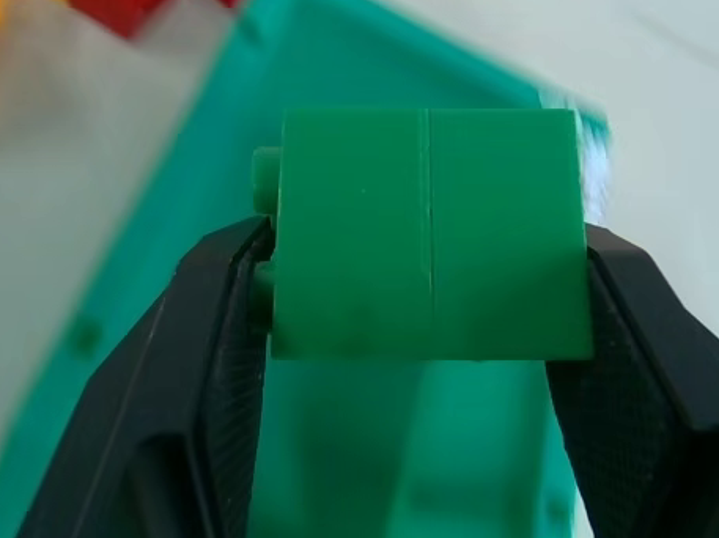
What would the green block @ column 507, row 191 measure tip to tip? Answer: Approx. 3.3 cm.
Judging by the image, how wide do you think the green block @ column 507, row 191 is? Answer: Approx. 2.0 cm.
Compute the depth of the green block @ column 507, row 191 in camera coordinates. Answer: Approx. 8.3 cm.
